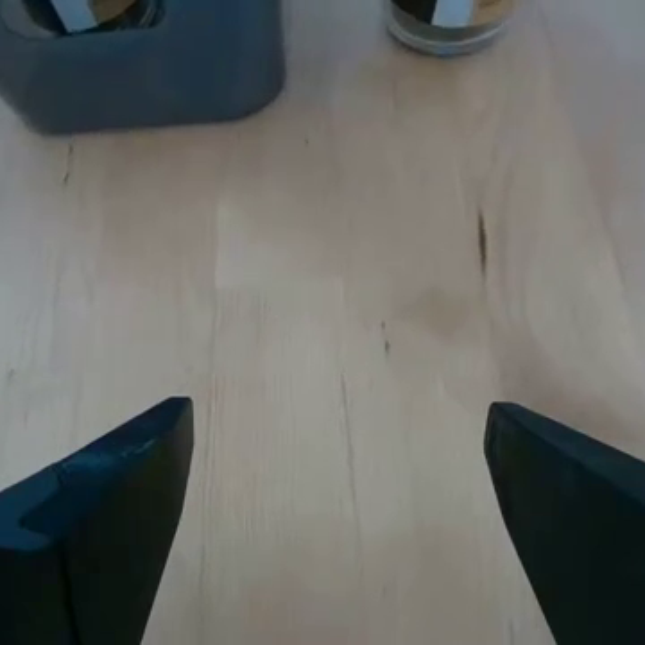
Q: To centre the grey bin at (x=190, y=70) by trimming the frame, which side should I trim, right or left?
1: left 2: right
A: 2
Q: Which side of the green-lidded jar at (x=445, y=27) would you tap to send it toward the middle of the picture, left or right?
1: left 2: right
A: 2
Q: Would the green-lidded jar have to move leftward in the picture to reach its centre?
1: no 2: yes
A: 2
